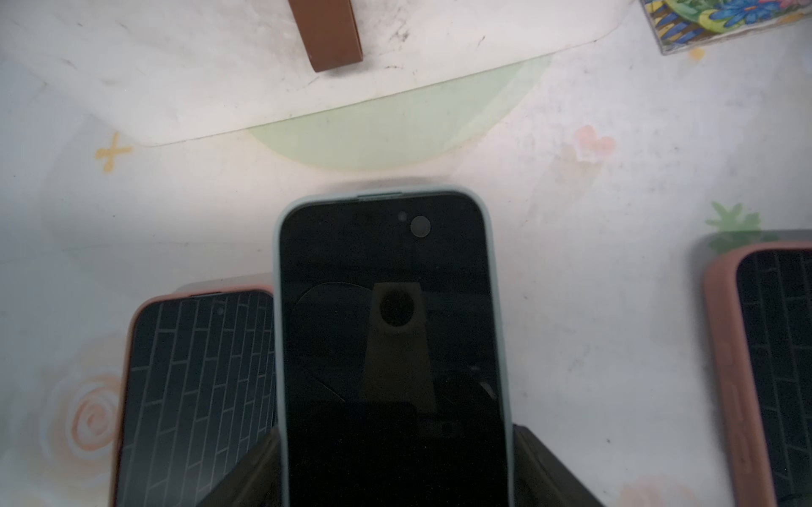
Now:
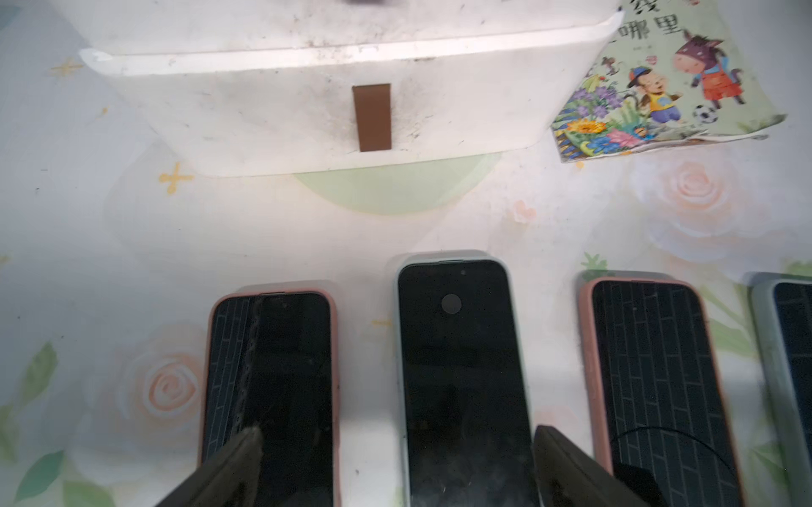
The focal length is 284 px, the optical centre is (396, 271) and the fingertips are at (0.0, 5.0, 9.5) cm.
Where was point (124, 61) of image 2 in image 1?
out of view
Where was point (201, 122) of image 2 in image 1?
[86, 55]
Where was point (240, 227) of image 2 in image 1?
[180, 206]
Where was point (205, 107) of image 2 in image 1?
[71, 23]
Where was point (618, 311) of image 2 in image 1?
[796, 305]
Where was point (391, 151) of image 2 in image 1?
[372, 71]
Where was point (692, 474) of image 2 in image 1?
out of view
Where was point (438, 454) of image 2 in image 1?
out of view
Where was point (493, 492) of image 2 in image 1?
out of view
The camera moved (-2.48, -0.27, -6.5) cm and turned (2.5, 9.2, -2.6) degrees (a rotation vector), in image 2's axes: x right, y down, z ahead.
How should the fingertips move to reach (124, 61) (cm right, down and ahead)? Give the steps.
Same point in image 1: out of view, so can't triangulate
Depth by eye ≈ 13.1 cm
Right of the camera ≈ -12.5 cm
Down from the camera ≈ -9.1 cm
Offset = (right, down, depth) − fingertips = (-12.5, -9.1, 13.1) − (0.0, 5.0, 9.5) = (-12.5, -14.1, 3.6) cm
Between the fingers? no
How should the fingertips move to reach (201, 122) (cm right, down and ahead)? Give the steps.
Same point in image 1: (86, 55)
Lens distortion: small
With the camera's turn undone = (86, 55) rotated by (-2.5, -9.2, 2.6) degrees = (-7, 13)
Parallax in x = -7 − 201 = -208 px
Pixels from centre = -7 − 396 = -403 px
Depth = (focal length × move right − pixels from centre × move ahead) / parallax = (284 × (-2.48) − (-403) × (-6.5)) / (-208) = (-704.32 − 2619.5) / (-208) = -3323.82 / (-208) = 16.0 cm
Right of the camera ≈ -10.9 cm
Down from the camera ≈ -7.9 cm
Offset = (right, down, depth) − fingertips = (-10.9, -7.9, 16.0) − (0.0, 5.0, 9.5) = (-10.9, -12.9, 6.5) cm
Between the fingers? no
